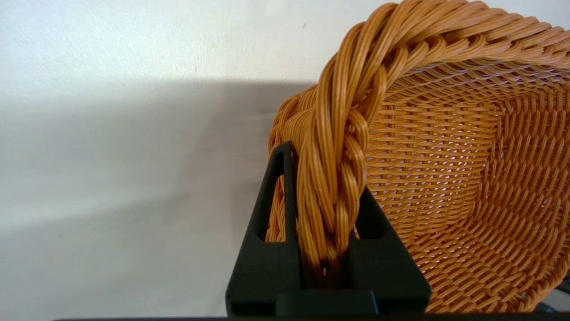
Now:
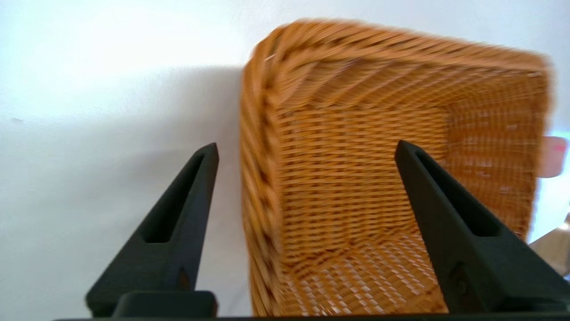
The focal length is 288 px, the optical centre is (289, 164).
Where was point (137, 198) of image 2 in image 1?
[120, 186]
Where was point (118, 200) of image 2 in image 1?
[96, 188]
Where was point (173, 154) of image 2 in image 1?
[162, 133]
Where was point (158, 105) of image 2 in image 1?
[142, 74]
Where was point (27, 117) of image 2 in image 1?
out of view
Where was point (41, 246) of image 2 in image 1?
out of view
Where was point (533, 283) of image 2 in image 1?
on the gripper
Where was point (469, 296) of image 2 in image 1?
on the gripper
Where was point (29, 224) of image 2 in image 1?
out of view
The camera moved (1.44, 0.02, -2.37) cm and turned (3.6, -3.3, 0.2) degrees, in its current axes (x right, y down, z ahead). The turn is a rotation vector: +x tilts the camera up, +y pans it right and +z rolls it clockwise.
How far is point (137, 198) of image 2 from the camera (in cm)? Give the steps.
Match in image 1: (120, 186)
Lens distortion: small
Without the rotation = (120, 186) rotated by (-3.6, 3.3, -0.2) degrees = (141, 204)
Shift in y = 204 - 198 = 6 px, too small to triangulate
Estimated depth ~ 17.4 cm
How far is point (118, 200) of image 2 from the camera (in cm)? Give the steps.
Match in image 1: (96, 188)
Lens distortion: small
Without the rotation = (96, 188) rotated by (-3.6, 3.3, -0.2) degrees = (118, 206)
Shift in y = 206 - 200 = 6 px, too small to triangulate
Estimated depth ~ 16.9 cm
